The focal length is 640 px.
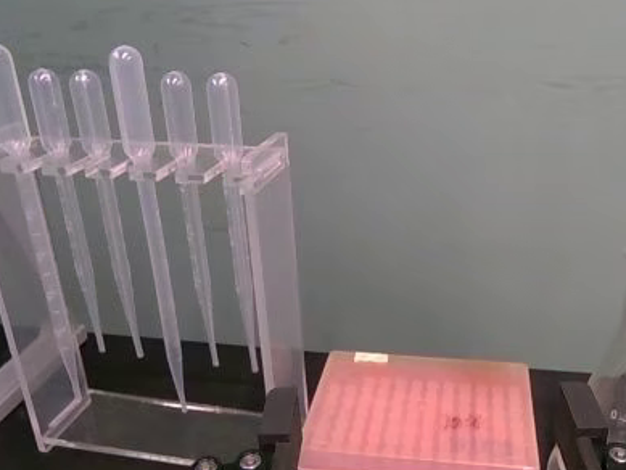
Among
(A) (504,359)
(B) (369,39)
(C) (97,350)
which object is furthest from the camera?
(A) (504,359)

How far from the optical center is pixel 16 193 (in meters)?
0.34

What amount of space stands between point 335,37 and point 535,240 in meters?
0.32

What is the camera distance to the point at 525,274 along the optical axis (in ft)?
2.40

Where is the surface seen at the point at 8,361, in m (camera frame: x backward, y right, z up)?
(-0.459, -0.206, -0.086)

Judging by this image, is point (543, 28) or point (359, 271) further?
point (359, 271)

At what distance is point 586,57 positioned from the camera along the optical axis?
2.018 feet

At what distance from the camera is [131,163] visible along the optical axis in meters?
0.31

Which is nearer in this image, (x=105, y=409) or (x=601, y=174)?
(x=105, y=409)

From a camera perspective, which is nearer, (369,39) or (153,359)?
(153,359)

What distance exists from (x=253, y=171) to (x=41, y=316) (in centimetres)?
16.6

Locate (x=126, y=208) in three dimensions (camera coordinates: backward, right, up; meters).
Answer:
(-0.803, -0.227, 0.033)

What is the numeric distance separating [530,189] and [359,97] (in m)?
0.21

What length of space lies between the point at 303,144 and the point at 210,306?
1.329 ft

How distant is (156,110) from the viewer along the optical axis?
2.428 ft

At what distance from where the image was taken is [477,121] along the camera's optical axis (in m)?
0.67

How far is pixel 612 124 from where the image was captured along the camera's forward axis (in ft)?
2.08

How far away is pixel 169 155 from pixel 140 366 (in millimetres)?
215

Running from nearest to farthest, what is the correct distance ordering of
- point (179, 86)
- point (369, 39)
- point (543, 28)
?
point (179, 86), point (543, 28), point (369, 39)

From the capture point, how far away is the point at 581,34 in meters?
0.61

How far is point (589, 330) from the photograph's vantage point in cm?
74.4

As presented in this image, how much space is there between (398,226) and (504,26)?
253 millimetres

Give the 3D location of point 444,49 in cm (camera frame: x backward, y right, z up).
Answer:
(-64.2, 13.7, 19.4)
